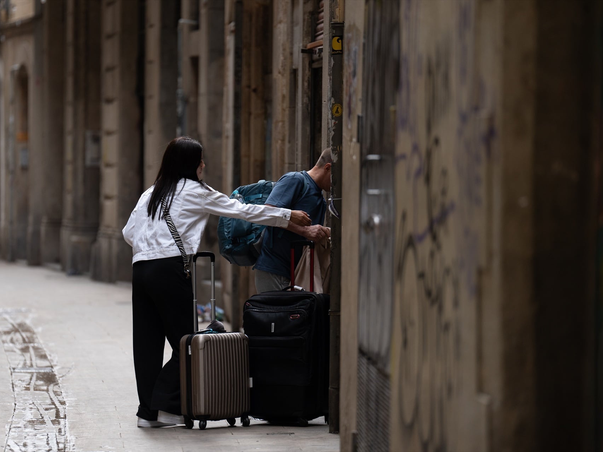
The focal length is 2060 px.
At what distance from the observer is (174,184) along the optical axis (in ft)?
39.8

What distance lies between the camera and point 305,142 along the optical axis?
18.7 m

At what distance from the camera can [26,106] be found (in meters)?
43.8

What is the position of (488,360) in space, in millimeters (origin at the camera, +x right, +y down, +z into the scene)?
(591, 426, 6516)

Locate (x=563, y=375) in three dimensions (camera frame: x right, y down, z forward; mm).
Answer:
(836, 478, 6583)

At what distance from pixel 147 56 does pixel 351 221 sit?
72.8ft

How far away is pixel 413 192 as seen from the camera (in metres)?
7.96

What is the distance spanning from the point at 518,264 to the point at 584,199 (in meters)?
0.34

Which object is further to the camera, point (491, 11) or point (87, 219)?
point (87, 219)

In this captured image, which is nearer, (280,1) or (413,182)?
(413,182)

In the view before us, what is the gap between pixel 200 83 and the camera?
25602mm

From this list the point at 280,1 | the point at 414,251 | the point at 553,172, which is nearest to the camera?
the point at 553,172

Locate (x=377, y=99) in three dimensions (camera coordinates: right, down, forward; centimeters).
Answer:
(34, -56, 906)

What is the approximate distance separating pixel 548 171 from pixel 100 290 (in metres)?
24.7

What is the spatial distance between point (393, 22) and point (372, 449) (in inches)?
73.2

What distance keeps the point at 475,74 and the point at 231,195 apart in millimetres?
6367

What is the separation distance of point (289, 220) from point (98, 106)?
84.1 ft

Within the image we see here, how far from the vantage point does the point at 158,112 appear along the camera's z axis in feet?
101

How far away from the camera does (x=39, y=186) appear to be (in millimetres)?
41093

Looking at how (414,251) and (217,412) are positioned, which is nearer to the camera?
(414,251)

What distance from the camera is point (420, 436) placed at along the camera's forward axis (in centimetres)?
773

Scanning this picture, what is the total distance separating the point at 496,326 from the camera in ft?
21.0

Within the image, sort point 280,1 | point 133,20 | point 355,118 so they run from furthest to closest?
point 133,20 > point 280,1 > point 355,118
